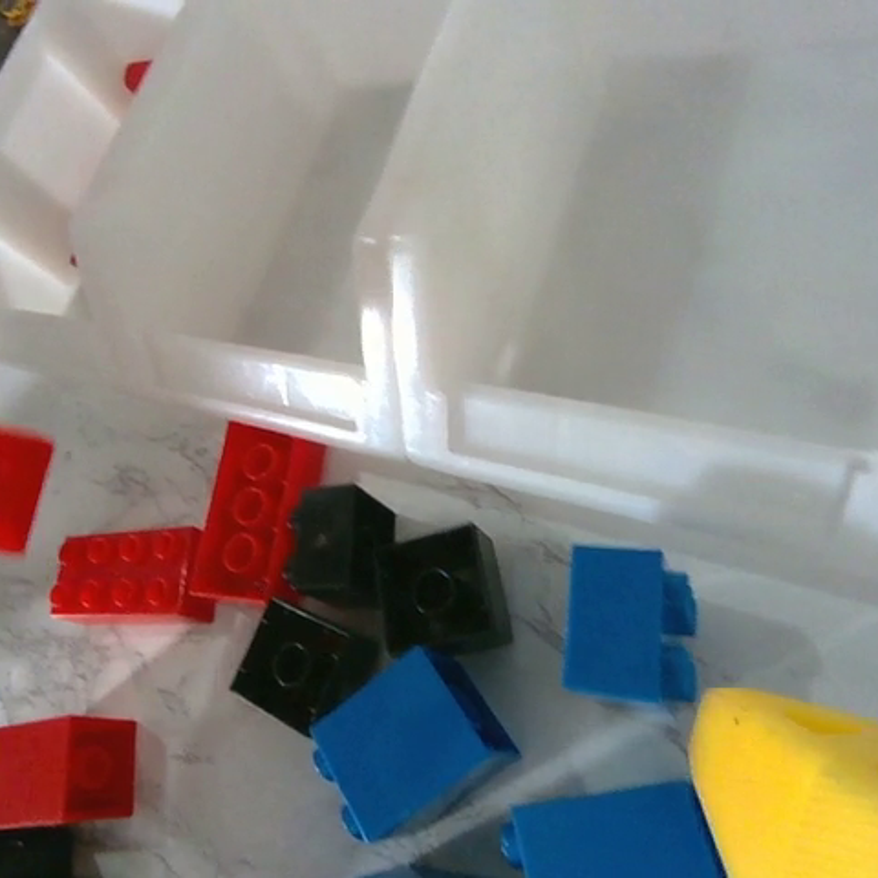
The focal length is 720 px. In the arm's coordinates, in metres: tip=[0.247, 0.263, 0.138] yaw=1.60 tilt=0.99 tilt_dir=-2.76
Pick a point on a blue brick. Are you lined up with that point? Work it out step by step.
Blue brick: at (646, 831)
Spot straight below the gripper: (557, 767)
Gap right in the picture ≈ 0.024 m
Gap up in the picture ≈ -0.015 m
Picture right, in the arm's axes = (cos(yaw), sin(yaw)) = (cos(1.60), sin(1.60)) = (-0.029, 1.000)
Picture up, in the arm's axes = (-sin(yaw), cos(yaw)) = (-1.000, -0.029)
Move = gap right * picture right + gap up * picture up = 0.024 * (-0.029, 1.000) + (-0.015) * (-1.000, -0.029) = (0.014, 0.024) m
Target = tip + move = (0.247, 0.263) + (0.014, 0.024) = (0.261, 0.287) m
Length of the move = sqrt(0.014^2 + 0.024^2) = 0.028 m
Lined up (within 0.02 m)? 0.028 >= 0.02, so no
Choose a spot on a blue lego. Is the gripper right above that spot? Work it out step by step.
Blue lego: at (414, 741)
Spot straight below the gripper: (557, 767)
Gap right in the picture ≈ -0.027 m
Gap up in the picture ≈ 0.005 m
Picture right, in the arm's axes = (cos(yaw), sin(yaw)) = (cos(1.60), sin(1.60)) = (-0.029, 1.000)
Picture up, in the arm's axes = (-sin(yaw), cos(yaw)) = (-1.000, -0.029)
Move = gap right * picture right + gap up * picture up = -0.027 * (-0.029, 1.000) + 0.005 * (-1.000, -0.029) = (-0.004, -0.027) m
Target = tip + move = (0.247, 0.263) + (-0.004, -0.027) = (0.243, 0.236) m
Length of the move = sqrt((-0.004)^2 + (-0.027)^2) = 0.027 m
Lined up (within 0.02 m)? 0.027 >= 0.02, so no
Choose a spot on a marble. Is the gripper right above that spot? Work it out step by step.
Marble: at (235, 803)
Spot straight below the gripper: (557, 767)
Gap right in the picture ≈ -0.102 m
Gap up in the picture ≈ -0.009 m
Picture right, in the arm's axes = (cos(yaw), sin(yaw)) = (cos(1.60), sin(1.60)) = (-0.029, 1.000)
Picture up, in the arm's axes = (-sin(yaw), cos(yaw)) = (-1.000, -0.029)
Move = gap right * picture right + gap up * picture up = -0.102 * (-0.029, 1.000) + (-0.009) * (-1.000, -0.029) = (0.012, -0.102) m
Target = tip + move = (0.247, 0.263) + (0.012, -0.102) = (0.259, 0.161) m
Length of the move = sqrt(0.012^2 + (-0.102)^2) = 0.103 m
Lined up (within 0.02 m)? 0.103 >= 0.02, so no
